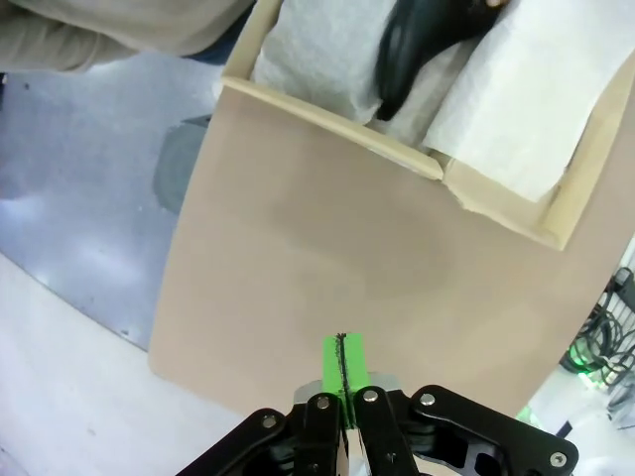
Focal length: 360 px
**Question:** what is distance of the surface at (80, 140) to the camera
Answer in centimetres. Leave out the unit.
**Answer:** 138.2

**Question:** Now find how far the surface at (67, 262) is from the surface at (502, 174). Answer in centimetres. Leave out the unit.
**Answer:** 198.3

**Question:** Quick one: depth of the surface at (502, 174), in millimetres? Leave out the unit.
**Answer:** 311

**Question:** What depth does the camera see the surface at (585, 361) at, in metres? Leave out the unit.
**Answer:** 0.539

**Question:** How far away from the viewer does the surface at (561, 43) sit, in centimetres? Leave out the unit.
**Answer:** 27.4

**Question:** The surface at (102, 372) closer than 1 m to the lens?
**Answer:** no

